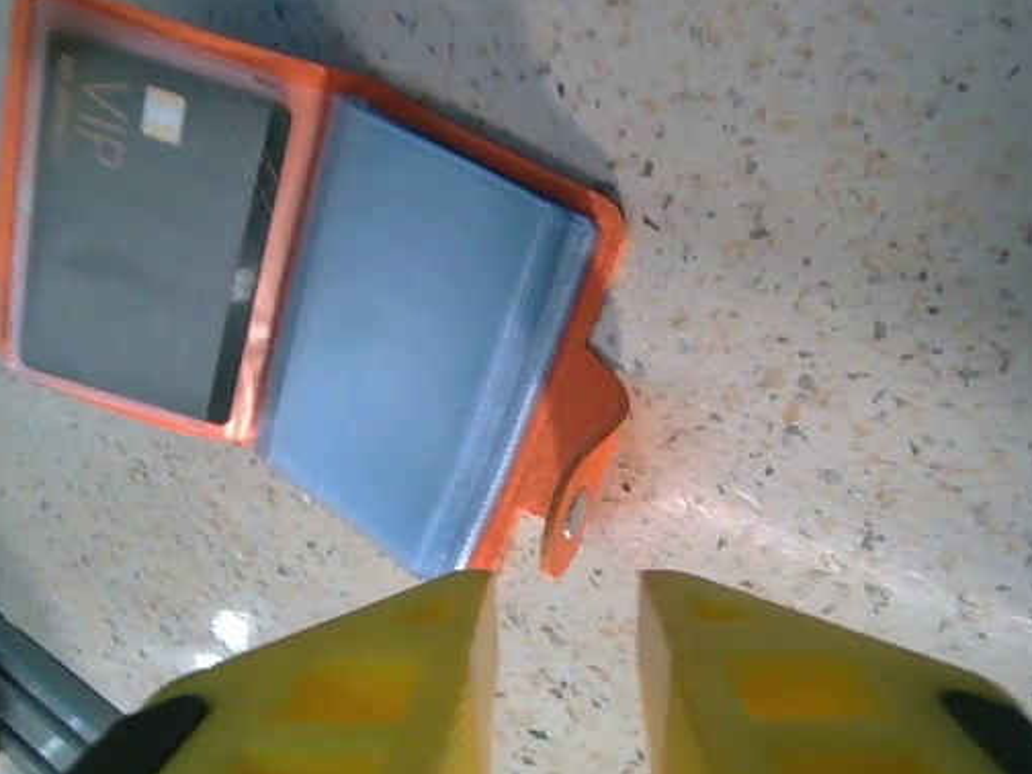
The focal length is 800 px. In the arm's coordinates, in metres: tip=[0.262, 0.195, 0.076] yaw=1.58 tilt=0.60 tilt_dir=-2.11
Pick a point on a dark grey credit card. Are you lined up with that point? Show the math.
Dark grey credit card: pixel (158, 156)
Spot straight below the gripper: (750, 446)
Offset right in the picture ≈ -0.127 m
Offset up in the picture ≈ 0.057 m
Picture right, in the arm's axes = (cos(yaw), sin(yaw)) = (cos(1.58), sin(1.58)) = (-0.009, 1.000)
Picture up, in the arm's axes = (-sin(yaw), cos(yaw)) = (-1.000, -0.009)
Move = offset right × picture right + offset up × picture up = -0.127 × (-0.009, 1.000) + 0.057 × (-1.000, -0.009) = (-0.056, -0.128) m
Target = tip + move = (0.262, 0.195) + (-0.056, -0.128) = (0.206, 0.067) m
Length of the move = √((-0.056)² + (-0.128)²) = 0.140 m
Lined up (within 0.02 m)? 0.140 ≥ 0.02, so no
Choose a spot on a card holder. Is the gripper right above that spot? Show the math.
Card holder: pixel (254, 252)
Spot straight below the gripper: (750, 446)
Offset right in the picture ≈ -0.111 m
Offset up in the picture ≈ 0.035 m
Picture right, in the arm's axes = (cos(yaw), sin(yaw)) = (cos(1.58), sin(1.58)) = (-0.009, 1.000)
Picture up, in the arm's axes = (-sin(yaw), cos(yaw)) = (-1.000, -0.009)
Move = offset right × picture right + offset up × picture up = -0.111 × (-0.009, 1.000) + 0.035 × (-1.000, -0.009) = (-0.034, -0.111) m
Target = tip + move = (0.262, 0.195) + (-0.034, -0.111) = (0.228, 0.084) m
Length of the move = √((-0.034)² + (-0.111)²) = 0.116 m
Lined up (within 0.02 m)? 0.116 ≥ 0.02, so no
